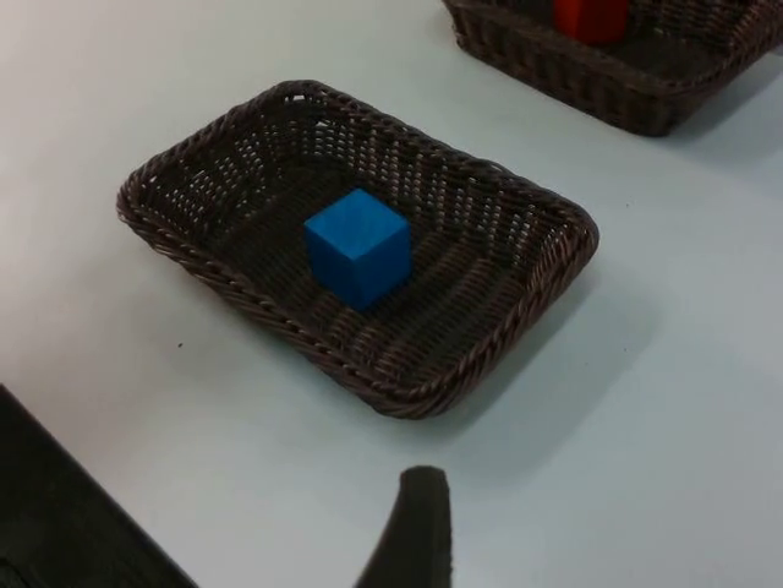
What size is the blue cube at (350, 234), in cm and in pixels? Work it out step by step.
Real size ≈ 6.9 cm
Edge pixels: (329, 205), (390, 289)
Size in the image = √((390 − 329)² + (289 − 205)²) = 104 px
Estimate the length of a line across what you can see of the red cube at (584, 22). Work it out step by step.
Real size ≈ 6.1 cm
Edge pixels: (556, 22), (625, 22)
Size in the image = 625 − 556 = 69 px
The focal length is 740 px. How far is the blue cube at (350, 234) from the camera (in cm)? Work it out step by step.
Distance from the camera = focal length × real size / size in the image = 740 × 6.9 / 104 = 49.1 cm
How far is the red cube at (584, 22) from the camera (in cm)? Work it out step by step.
Distance from the camera = focal length × real size / size in the image = 740 × 6.1 / 69 = 65.4 cm
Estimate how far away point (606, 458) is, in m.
0.427
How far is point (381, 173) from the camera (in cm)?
56.0
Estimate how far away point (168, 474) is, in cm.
43.6
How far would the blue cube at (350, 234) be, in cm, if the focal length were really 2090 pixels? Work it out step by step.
Distance from the camera = focal length × real size / size in the image = 2090 × 6.9 / 104 = 138.7 cm
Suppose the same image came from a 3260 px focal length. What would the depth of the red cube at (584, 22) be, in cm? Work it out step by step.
Distance from the camera = focal length × real size / size in the image = 3260 × 6.1 / 69 = 288.2 cm
